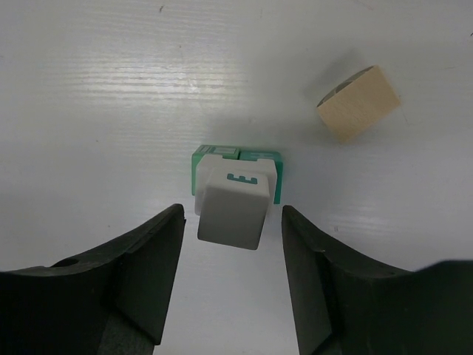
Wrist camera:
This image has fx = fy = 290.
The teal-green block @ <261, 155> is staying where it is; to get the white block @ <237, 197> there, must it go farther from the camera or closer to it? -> farther
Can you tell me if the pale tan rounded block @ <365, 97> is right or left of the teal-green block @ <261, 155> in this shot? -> right
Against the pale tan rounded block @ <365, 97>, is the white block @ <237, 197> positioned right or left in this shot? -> left
